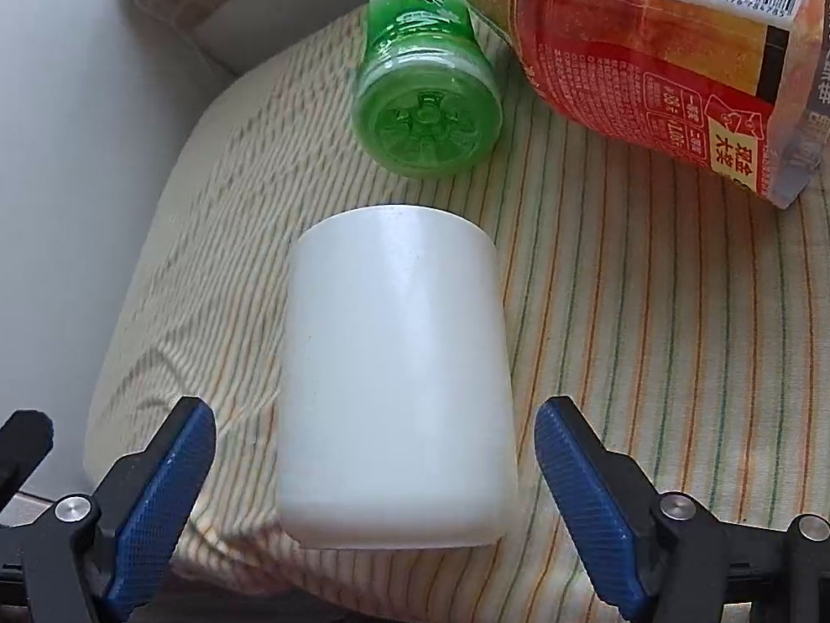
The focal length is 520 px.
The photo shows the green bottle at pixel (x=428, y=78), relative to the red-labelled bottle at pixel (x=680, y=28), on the left.
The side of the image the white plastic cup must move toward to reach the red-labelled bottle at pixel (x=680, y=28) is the right.
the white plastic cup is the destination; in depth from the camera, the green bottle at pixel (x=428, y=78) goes closer
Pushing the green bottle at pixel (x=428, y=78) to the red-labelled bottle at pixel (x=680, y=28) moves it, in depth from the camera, closer
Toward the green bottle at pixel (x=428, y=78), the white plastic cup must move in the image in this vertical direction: up.
